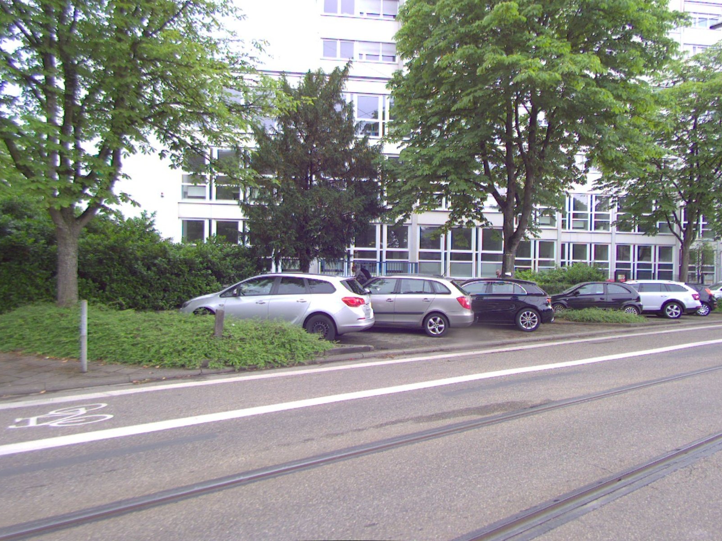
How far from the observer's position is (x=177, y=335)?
291 inches

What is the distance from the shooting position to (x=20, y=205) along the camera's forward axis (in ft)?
43.4

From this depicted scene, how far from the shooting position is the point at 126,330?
305 inches

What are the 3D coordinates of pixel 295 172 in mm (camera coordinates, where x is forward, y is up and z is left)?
(15338, 3237, 2270)

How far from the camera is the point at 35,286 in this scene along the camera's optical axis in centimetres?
1161

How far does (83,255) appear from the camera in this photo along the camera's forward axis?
40.5 feet

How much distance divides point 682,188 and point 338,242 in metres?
17.2

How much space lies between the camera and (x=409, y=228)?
81.8ft

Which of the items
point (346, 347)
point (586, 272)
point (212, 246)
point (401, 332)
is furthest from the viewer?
point (586, 272)

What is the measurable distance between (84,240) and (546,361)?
39.5 ft

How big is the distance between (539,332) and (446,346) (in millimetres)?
3541

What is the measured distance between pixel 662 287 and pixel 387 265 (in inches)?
503

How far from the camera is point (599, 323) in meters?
14.1

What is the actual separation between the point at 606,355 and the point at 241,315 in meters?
7.36

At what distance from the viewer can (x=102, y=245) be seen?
1253 centimetres

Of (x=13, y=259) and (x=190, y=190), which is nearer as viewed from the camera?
(x=13, y=259)

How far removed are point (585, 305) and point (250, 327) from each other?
12.4 m

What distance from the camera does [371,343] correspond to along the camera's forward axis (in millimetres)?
9331

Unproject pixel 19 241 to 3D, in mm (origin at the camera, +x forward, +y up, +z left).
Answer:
(11263, 706, 8780)

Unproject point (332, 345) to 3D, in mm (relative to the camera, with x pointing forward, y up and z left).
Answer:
(8410, -1362, 539)

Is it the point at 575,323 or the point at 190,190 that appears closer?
the point at 575,323

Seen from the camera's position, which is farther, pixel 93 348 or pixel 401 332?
pixel 401 332

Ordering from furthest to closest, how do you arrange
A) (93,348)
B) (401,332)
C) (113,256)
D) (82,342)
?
(113,256), (401,332), (93,348), (82,342)
